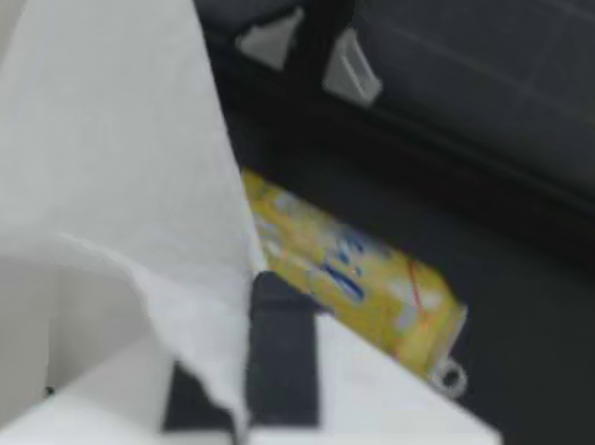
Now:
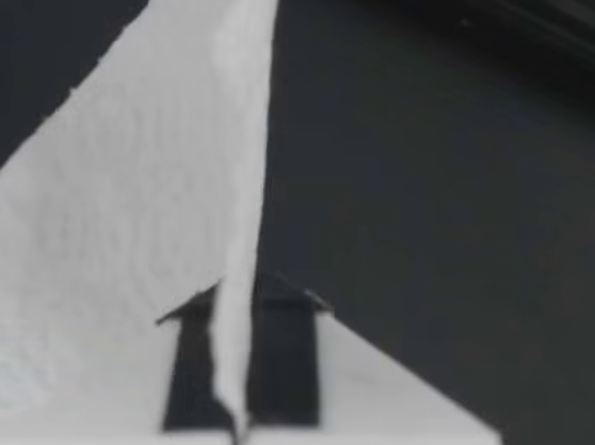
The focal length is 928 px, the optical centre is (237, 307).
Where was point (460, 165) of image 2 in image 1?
out of view
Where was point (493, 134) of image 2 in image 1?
out of view
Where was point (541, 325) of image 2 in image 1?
out of view
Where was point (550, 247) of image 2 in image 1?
out of view
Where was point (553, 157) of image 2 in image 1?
out of view
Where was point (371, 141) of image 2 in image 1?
out of view
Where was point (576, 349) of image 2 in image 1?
out of view
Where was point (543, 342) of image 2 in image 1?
out of view
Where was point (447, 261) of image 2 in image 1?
out of view
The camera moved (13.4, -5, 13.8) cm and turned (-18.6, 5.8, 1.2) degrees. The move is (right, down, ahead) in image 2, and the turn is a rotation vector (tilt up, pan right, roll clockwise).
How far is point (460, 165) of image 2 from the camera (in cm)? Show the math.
Same point in image 1: out of view, so can't triangulate
Estimated depth ≈ 31.8 cm
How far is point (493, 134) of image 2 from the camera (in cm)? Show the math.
Same point in image 1: out of view, so can't triangulate
Estimated depth ≈ 32.8 cm
